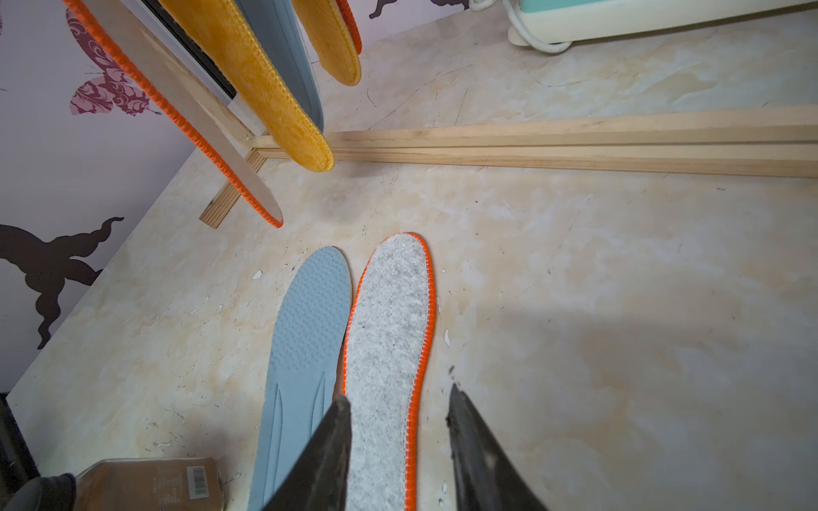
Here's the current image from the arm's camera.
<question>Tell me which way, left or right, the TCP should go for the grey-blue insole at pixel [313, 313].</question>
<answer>Relative to the end effector, the grey-blue insole at pixel [313, 313] falls on the left.</answer>
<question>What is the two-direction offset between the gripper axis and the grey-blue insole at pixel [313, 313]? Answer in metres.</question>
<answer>The in-plane displacement from the gripper axis to the grey-blue insole at pixel [313, 313] amounts to 0.081 m to the left and 0.082 m down.</answer>
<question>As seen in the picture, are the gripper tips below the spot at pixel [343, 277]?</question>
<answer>Yes.</answer>
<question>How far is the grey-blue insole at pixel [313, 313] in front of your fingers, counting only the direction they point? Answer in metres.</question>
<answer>Only counting the approach direction, the grey-blue insole at pixel [313, 313] is forward of the fingertip plane by 0.148 m.</answer>
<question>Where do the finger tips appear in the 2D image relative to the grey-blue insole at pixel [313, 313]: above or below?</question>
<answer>The finger tips appear below the grey-blue insole at pixel [313, 313] in the 2D image.</answer>
